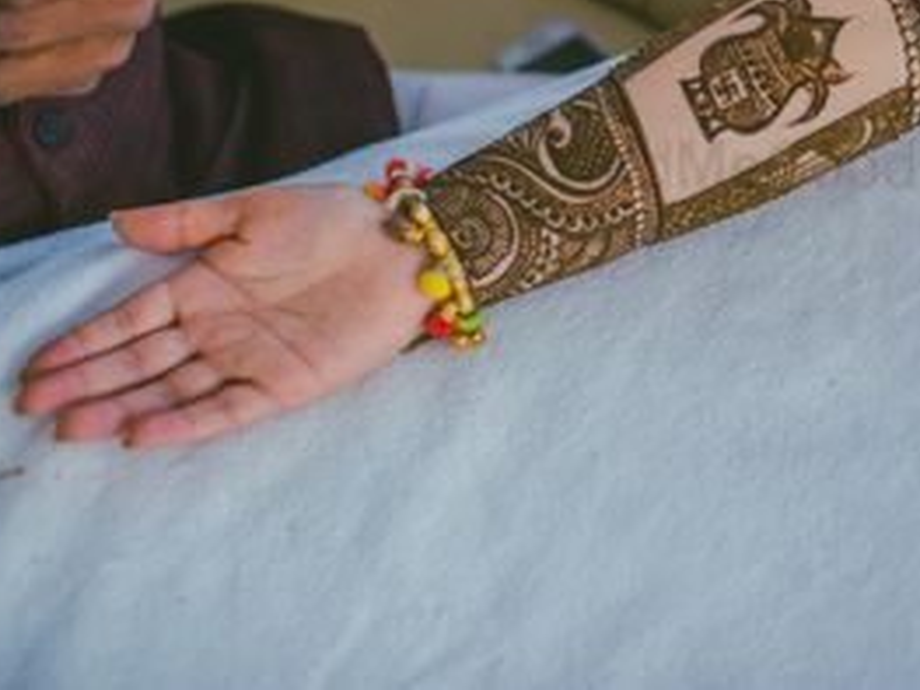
From the viewpoint of this photo, the beaded bracelet is 94.1 cm away.
The true length of the beaded bracelet, not its pixel size, is 7.5 cm.
